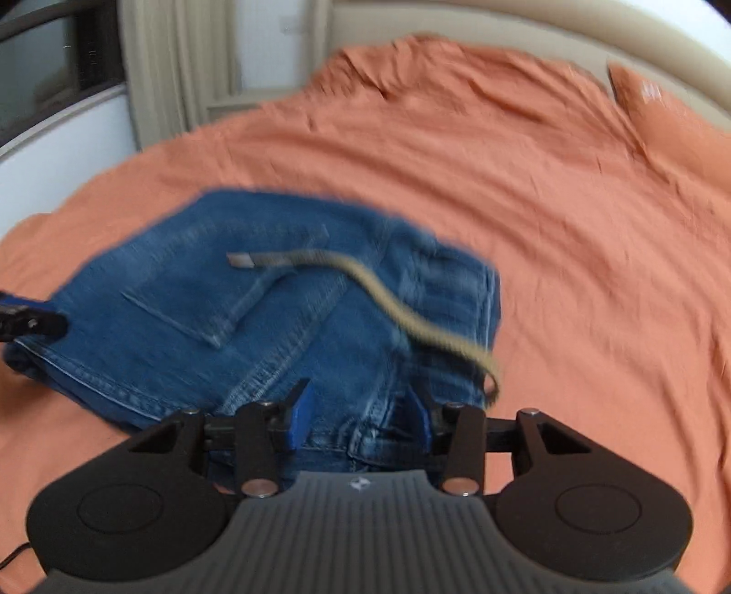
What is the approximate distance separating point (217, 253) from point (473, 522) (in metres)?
0.240

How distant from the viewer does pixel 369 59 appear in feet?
2.711

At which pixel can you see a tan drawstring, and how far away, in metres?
(365,283), 0.199 metres

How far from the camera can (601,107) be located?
23.95 inches

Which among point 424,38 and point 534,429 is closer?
point 534,429

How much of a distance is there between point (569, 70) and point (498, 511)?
112.1 cm

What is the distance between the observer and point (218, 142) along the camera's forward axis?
49.0 centimetres

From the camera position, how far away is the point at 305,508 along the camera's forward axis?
51mm

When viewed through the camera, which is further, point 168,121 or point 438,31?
point 168,121

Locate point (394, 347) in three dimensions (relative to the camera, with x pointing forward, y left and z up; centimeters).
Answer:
(17.5, -1.4, -1.9)

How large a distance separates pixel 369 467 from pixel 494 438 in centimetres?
5.1

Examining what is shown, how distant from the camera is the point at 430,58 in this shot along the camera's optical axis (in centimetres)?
73.2

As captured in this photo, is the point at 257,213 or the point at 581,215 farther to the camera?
the point at 581,215

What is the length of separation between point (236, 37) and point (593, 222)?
1.717 meters

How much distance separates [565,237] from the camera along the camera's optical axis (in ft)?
1.024

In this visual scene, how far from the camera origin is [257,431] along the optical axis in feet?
0.258

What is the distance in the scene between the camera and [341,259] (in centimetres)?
21.1

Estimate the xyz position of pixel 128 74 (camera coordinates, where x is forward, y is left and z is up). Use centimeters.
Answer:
(79.4, 89.1, 87.8)
